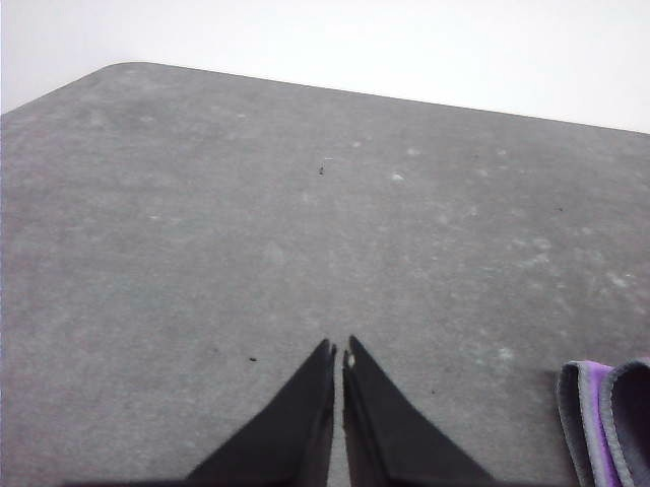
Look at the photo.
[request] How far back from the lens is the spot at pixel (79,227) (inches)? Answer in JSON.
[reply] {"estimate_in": 13.5}
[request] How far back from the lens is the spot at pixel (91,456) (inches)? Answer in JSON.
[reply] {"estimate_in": 8.1}
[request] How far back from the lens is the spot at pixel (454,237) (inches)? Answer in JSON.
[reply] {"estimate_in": 15.5}
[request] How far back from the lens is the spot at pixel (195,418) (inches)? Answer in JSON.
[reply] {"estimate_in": 8.9}
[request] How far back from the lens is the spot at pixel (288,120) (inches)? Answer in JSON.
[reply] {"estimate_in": 22.8}
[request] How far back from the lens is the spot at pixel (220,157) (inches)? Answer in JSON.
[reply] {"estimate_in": 18.3}
